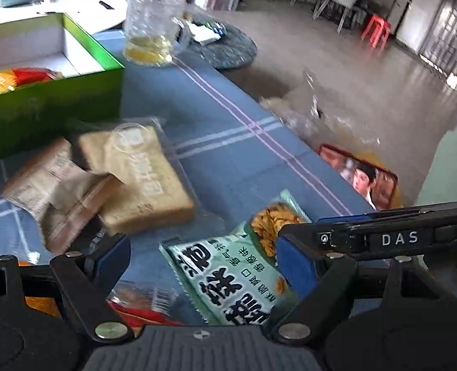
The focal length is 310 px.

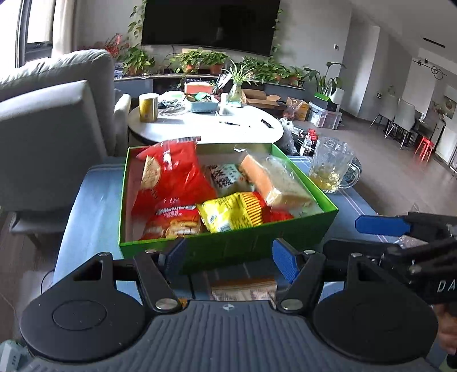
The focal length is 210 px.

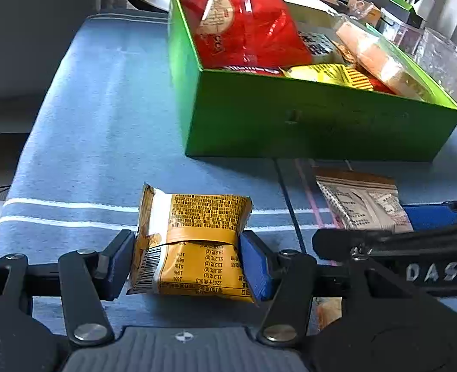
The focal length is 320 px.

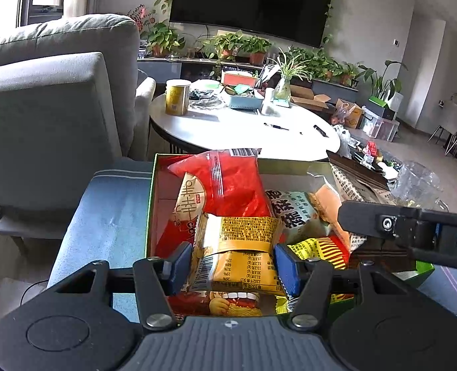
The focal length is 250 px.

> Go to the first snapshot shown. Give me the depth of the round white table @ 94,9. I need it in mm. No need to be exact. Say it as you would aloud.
Eight hundred twenty-six millimetres
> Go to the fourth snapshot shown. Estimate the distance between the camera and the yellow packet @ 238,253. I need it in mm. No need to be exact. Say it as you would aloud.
One hundred thirty-eight millimetres
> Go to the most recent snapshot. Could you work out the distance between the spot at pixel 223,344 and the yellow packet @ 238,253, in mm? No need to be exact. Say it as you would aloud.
Eighty-nine millimetres
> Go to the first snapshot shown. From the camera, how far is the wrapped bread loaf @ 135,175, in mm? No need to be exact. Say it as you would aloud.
Two hundred forty-one millimetres
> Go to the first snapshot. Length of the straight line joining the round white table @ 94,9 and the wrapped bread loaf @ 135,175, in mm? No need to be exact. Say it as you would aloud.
Eight hundred eighty-five millimetres
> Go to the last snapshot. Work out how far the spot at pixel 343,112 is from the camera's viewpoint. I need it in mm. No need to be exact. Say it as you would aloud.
Two thousand four hundred twenty millimetres
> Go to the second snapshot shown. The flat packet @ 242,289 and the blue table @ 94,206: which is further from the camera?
The blue table
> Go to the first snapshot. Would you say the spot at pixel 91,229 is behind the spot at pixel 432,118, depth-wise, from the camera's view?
No
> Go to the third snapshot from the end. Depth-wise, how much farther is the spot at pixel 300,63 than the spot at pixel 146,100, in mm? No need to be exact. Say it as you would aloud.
One thousand eight hundred nine millimetres
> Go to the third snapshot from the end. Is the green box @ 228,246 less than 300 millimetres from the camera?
Yes
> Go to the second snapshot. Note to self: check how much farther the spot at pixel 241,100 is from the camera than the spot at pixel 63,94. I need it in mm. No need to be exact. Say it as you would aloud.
Nine hundred forty-five millimetres
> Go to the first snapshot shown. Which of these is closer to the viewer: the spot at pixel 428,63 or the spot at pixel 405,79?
The spot at pixel 405,79
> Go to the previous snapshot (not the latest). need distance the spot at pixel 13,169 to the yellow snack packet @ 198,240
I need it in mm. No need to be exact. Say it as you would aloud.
Eight hundred forty-four millimetres
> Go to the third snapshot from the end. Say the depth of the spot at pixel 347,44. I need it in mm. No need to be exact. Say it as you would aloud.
Two thousand eight hundred twenty-two millimetres
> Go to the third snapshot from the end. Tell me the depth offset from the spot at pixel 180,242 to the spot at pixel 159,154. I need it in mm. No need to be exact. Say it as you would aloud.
One hundred seventy millimetres
